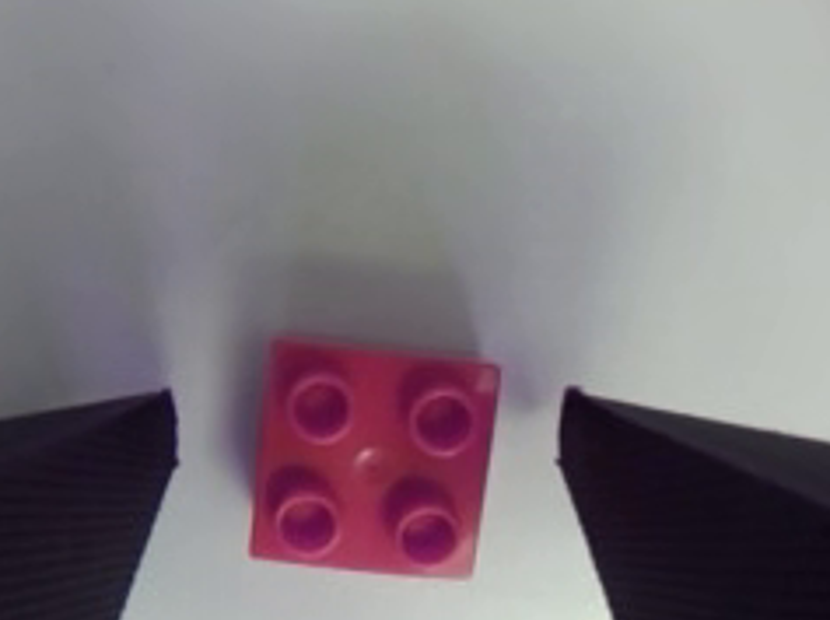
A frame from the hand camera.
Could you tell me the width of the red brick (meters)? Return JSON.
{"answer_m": 0.032}
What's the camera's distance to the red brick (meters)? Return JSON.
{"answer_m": 0.104}
